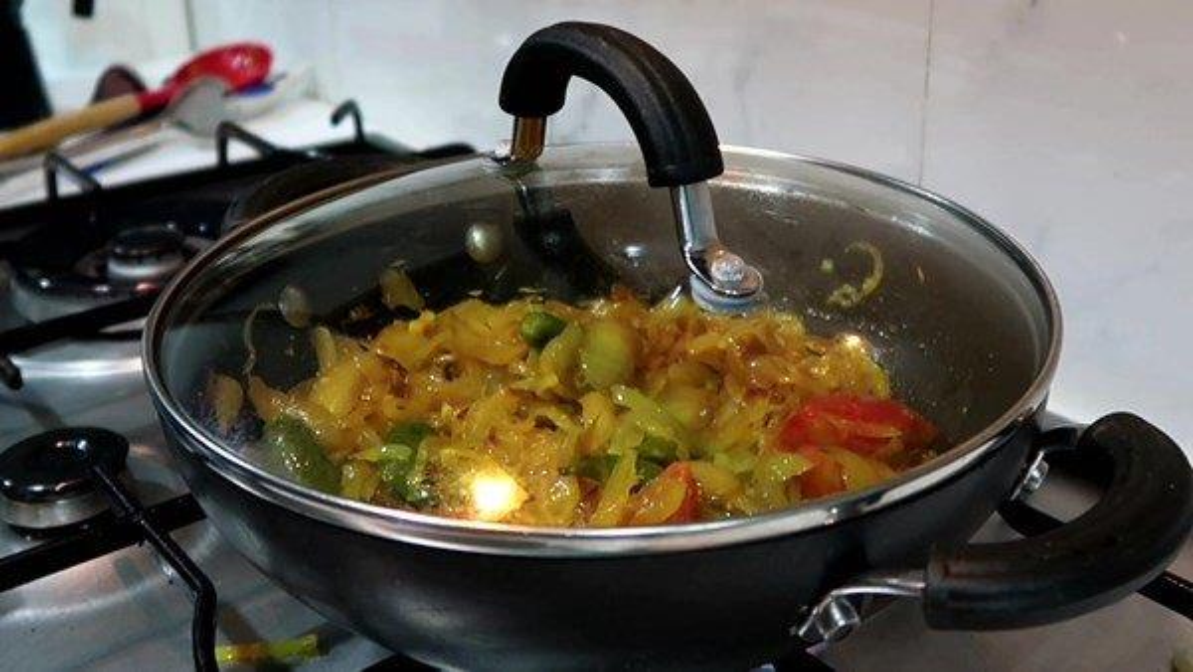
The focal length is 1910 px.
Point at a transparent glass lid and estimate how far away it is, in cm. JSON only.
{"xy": [603, 241], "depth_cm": 63.1}
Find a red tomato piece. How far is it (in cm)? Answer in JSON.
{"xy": [855, 424], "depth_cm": 53.4}
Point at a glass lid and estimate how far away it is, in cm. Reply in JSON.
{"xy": [607, 327], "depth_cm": 57.6}
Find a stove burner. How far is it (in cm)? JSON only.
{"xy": [146, 253], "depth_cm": 76.1}
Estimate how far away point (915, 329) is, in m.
0.587
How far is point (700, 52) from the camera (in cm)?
74.3
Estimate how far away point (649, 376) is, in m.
0.565
